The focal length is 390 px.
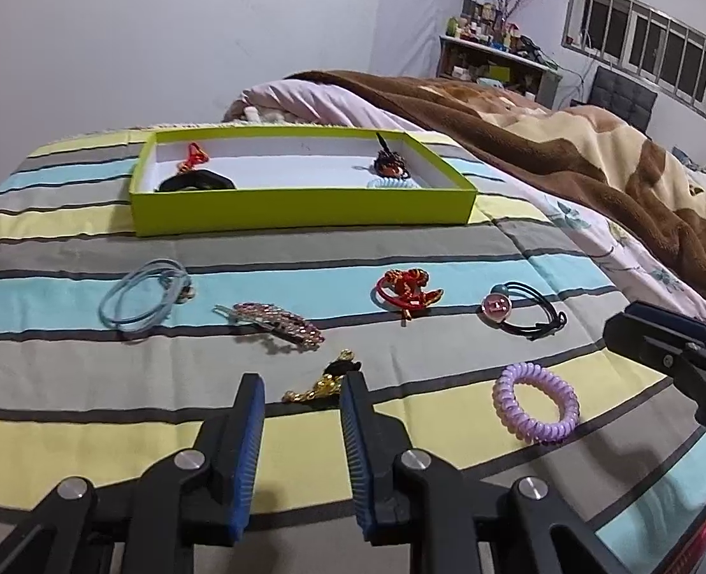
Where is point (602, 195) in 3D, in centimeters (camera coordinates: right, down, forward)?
(49.9, -17.4, 64.6)

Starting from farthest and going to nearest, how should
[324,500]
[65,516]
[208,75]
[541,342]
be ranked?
[208,75] > [541,342] > [324,500] > [65,516]

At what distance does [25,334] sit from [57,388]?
0.05 metres

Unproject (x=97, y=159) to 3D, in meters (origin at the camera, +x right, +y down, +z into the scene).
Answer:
(-0.272, -0.140, 0.343)

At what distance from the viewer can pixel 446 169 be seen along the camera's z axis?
1.194 feet

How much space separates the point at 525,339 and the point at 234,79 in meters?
1.45

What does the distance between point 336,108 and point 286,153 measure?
12.87 inches

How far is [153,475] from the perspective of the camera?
65 mm

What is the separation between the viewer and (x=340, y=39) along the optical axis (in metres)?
1.56

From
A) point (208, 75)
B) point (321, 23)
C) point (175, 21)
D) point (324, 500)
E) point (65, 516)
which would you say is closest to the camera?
point (65, 516)

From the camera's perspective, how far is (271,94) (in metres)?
0.71

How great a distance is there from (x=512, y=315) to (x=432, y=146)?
0.32 meters

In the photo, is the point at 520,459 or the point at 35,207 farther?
the point at 35,207

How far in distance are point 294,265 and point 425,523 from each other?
205 mm

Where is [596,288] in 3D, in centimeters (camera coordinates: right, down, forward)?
(21.9, 0.2, 30.1)

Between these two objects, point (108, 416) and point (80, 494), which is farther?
point (108, 416)

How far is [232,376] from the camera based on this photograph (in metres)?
0.18

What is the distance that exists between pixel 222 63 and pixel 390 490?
1.51 meters

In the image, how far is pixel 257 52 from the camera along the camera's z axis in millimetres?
1299

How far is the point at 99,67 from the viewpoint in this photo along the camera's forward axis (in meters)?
0.89

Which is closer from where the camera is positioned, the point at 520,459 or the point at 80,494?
the point at 80,494

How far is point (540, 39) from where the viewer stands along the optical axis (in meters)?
2.04

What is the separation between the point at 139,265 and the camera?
221mm
